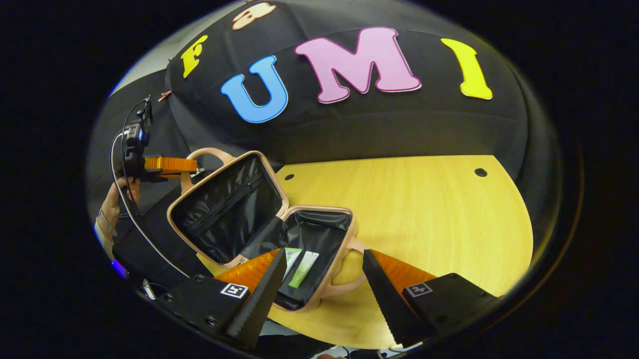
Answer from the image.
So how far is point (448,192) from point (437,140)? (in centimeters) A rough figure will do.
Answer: 26cm.
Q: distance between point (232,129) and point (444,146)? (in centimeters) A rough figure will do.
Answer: 105cm.
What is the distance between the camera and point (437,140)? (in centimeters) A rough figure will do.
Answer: 49cm.
